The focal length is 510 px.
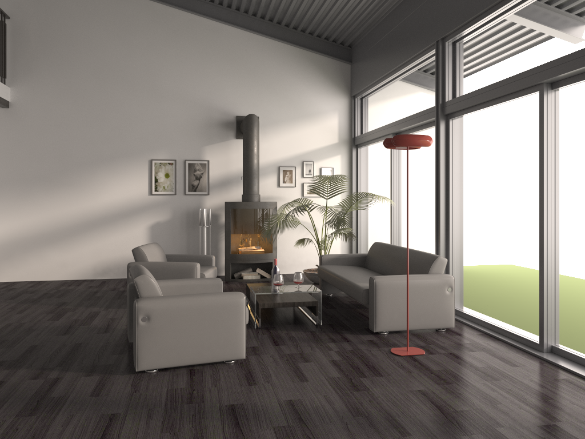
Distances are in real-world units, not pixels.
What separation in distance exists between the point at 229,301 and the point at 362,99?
578 centimetres

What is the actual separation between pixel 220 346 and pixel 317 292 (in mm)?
1614

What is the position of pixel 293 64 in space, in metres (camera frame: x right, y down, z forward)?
(0.01, -2.33, 8.70)

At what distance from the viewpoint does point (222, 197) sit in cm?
847

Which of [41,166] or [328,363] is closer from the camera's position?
[328,363]

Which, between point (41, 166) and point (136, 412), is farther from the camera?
point (41, 166)

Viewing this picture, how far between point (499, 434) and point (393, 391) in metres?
0.75

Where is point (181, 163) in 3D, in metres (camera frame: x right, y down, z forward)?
(-1.82, -0.60, 8.34)

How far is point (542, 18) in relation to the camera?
5993 mm

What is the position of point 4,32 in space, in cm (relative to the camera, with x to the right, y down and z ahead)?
(-438, -254, 769)

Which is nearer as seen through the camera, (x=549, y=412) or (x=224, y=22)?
(x=549, y=412)

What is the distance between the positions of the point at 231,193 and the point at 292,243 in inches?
53.0

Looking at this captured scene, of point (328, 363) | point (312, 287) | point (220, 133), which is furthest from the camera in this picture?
point (220, 133)

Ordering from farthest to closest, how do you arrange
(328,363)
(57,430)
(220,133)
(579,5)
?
1. (220,133)
2. (579,5)
3. (328,363)
4. (57,430)

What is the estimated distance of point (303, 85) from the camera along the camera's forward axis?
8.74 m

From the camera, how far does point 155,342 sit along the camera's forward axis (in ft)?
12.1

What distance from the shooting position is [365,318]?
17.7 ft

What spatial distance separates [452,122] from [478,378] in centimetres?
300

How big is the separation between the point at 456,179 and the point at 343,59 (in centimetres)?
396

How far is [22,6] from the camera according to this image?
788 cm

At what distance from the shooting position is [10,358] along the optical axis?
4039mm

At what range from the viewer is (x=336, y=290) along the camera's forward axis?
666 cm

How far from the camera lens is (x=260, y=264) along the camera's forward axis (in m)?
8.24
